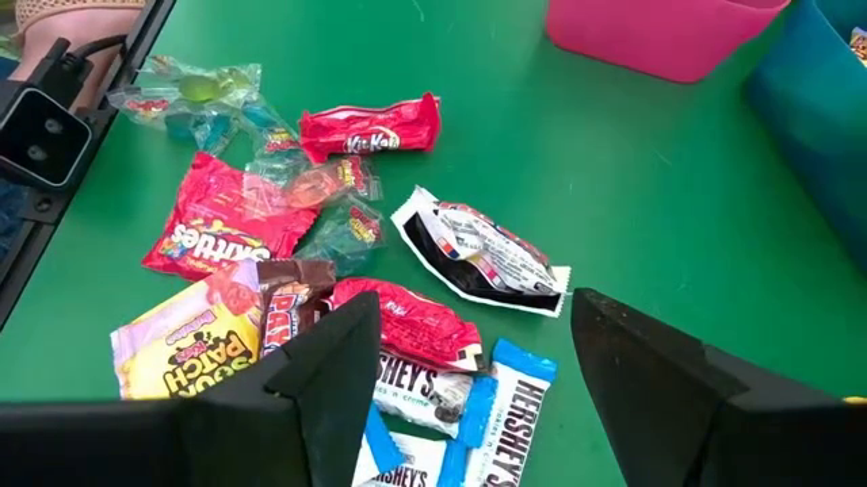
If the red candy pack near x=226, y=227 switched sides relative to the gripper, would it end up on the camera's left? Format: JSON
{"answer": "no"}
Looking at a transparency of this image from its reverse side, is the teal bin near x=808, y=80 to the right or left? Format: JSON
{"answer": "left"}
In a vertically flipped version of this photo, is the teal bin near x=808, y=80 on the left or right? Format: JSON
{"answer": "right"}
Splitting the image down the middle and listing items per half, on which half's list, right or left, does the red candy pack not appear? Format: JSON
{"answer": "right"}
